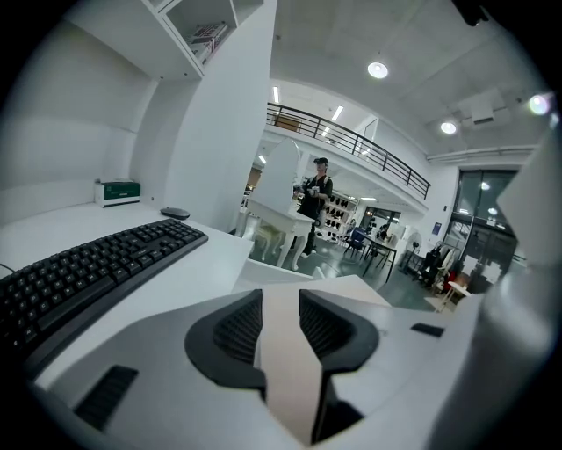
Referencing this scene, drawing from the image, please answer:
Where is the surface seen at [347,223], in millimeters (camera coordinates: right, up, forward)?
(2384, 55, 4365)

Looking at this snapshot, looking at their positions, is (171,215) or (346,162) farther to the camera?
(346,162)

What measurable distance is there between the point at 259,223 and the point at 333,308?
186.9cm

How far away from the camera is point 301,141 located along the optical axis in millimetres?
3546

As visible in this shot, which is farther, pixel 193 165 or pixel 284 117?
pixel 284 117

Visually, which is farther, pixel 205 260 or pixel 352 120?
pixel 352 120

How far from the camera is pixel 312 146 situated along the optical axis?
3.582 metres

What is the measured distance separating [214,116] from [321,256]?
110.82 inches

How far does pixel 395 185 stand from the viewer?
3555 mm

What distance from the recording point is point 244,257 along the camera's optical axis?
327mm

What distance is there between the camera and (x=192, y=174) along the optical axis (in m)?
0.547

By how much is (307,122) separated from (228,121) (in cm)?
407.3

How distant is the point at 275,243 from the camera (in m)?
1.864

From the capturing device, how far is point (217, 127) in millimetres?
576

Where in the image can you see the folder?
[285, 352]

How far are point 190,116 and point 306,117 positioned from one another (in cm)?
461.0

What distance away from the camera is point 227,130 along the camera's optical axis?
29.17 inches

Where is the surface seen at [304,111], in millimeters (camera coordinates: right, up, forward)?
(839, 3889, 3646)
